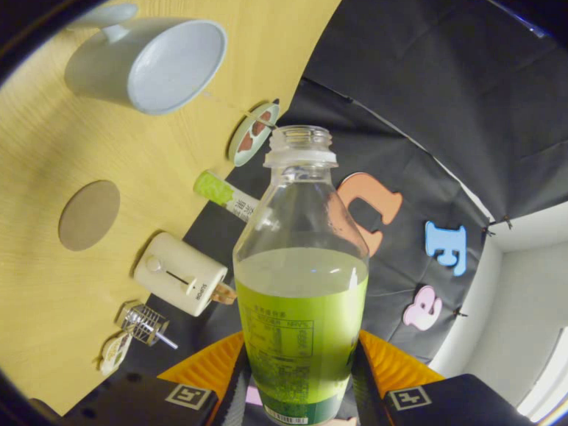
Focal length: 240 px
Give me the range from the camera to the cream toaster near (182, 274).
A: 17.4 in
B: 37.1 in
A
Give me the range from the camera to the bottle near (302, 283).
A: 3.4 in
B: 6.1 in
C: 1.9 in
A
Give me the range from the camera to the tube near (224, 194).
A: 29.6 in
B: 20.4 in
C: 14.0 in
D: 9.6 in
B
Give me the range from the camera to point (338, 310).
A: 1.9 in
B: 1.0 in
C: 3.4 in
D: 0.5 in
C
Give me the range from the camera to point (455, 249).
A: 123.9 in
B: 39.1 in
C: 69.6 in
B
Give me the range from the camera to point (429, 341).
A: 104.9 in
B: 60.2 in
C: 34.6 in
C
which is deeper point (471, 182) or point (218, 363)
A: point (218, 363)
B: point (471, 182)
B
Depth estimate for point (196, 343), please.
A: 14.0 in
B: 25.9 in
B
